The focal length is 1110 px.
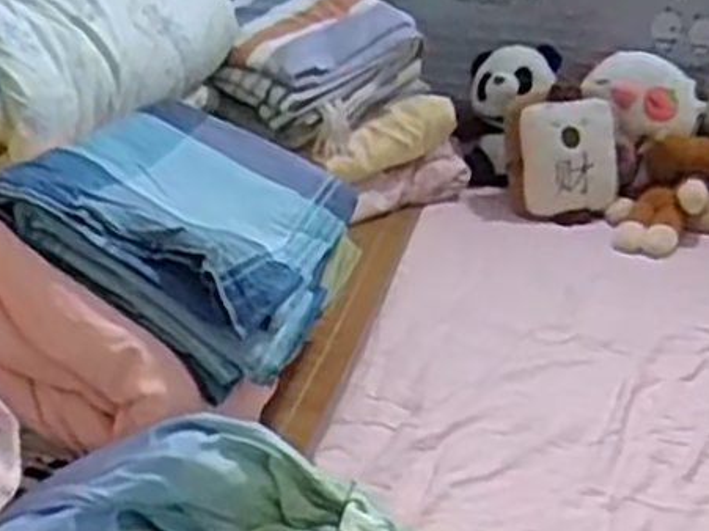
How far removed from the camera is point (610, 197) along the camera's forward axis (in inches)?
66.91

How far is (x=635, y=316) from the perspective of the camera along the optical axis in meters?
1.396

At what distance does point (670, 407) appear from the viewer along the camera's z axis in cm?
122.4

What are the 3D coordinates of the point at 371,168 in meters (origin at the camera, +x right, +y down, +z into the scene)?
(0.027, -0.141, 1.624)

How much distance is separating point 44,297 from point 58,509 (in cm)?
17.2

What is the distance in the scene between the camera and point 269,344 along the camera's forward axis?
96.4cm

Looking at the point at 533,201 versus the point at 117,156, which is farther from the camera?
the point at 533,201

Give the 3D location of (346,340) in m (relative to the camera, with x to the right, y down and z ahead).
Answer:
(-0.008, 0.084, 1.235)

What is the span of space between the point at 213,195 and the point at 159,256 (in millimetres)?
192

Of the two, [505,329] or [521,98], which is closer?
[505,329]

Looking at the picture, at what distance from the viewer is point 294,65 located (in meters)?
1.494

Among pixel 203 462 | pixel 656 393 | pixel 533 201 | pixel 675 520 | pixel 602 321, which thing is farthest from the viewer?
pixel 533 201

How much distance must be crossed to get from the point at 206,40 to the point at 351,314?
420mm

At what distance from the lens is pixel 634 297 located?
4.815 ft

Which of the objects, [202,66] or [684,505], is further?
[202,66]

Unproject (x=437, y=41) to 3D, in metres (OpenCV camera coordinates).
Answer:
(0.155, -0.412, 2.042)

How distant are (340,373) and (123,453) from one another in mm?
362

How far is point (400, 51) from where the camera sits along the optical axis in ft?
5.272

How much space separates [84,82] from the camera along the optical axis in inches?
47.43

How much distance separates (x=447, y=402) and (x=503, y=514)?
0.175 m

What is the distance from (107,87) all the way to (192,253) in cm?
39.6

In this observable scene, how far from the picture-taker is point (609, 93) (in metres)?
1.660

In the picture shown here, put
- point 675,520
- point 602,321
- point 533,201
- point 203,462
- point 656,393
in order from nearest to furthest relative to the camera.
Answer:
point 203,462
point 675,520
point 656,393
point 602,321
point 533,201
